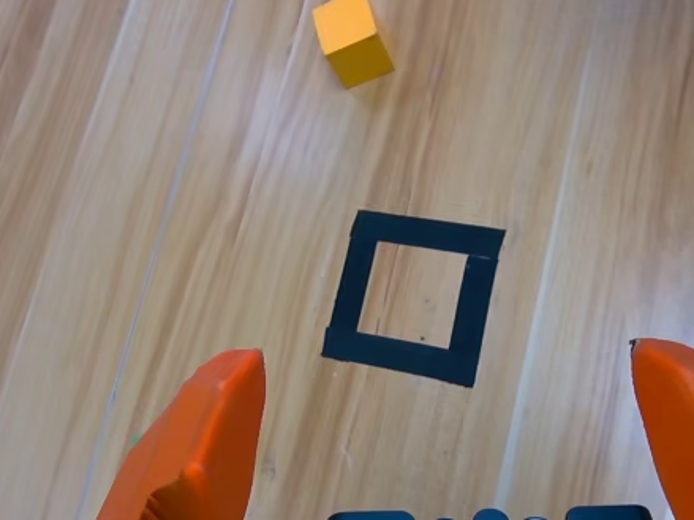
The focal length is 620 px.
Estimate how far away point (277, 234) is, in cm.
43.7
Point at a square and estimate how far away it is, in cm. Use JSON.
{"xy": [456, 362], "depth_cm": 38.4}
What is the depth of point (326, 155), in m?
0.439
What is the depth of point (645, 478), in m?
0.341
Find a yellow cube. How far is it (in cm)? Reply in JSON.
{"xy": [354, 49], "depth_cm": 40.9}
